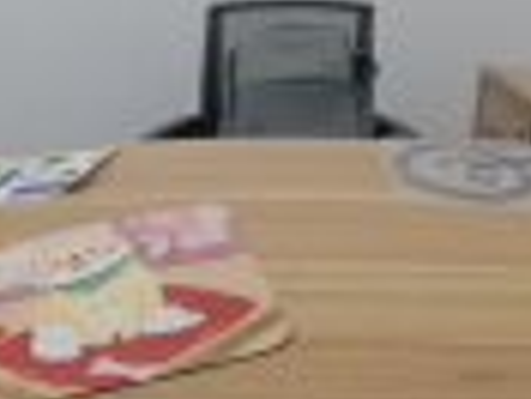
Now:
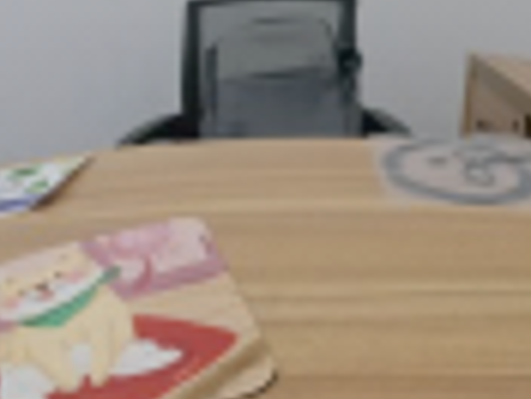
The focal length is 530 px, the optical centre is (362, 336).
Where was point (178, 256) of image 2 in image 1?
[202, 236]
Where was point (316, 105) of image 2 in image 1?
[332, 110]
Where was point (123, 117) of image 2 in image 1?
[145, 116]
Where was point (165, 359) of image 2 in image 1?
[191, 321]
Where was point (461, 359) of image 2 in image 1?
[457, 329]
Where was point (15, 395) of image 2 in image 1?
[49, 349]
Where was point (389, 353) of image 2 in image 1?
[392, 322]
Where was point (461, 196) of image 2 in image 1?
[465, 193]
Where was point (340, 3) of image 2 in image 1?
[358, 13]
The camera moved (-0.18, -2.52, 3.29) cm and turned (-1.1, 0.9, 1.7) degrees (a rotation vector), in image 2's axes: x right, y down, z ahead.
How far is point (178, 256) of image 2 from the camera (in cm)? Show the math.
Same point in image 1: (202, 236)
Lens distortion: too large to triangulate
Depth by eye: about 35.6 cm
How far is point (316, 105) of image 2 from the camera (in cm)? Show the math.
Same point in image 1: (332, 110)
Lens distortion: too large to triangulate
Depth by eye: about 104.7 cm
